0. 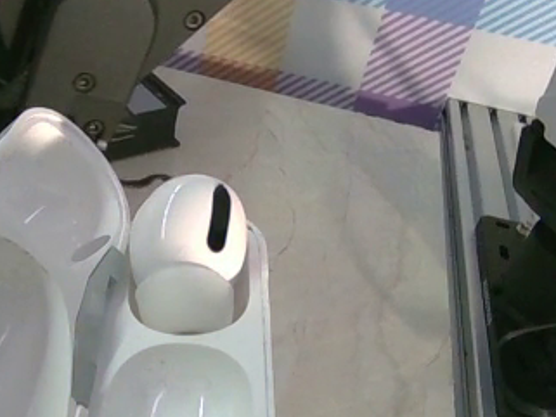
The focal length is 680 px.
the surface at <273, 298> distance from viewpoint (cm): 44.7
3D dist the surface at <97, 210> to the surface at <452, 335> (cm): 40.3
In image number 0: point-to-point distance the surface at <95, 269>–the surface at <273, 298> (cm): 37.1
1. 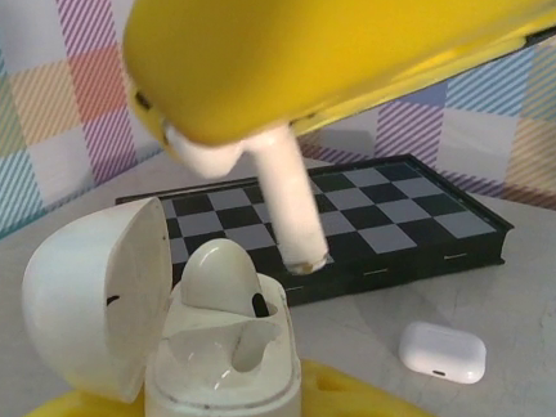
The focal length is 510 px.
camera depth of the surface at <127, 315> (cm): 6.1
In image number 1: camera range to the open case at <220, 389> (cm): 5.8
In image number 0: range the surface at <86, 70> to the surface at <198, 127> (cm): 40.8
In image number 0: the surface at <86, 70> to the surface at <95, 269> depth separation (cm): 11.1
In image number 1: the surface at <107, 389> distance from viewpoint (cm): 5.9
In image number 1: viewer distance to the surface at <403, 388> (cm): 37.6
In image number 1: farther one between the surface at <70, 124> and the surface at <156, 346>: surface at <70, 124>
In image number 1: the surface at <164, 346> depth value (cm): 6.6
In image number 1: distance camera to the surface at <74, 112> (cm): 63.3
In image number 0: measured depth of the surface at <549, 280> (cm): 43.8
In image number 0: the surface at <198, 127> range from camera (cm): 59.8
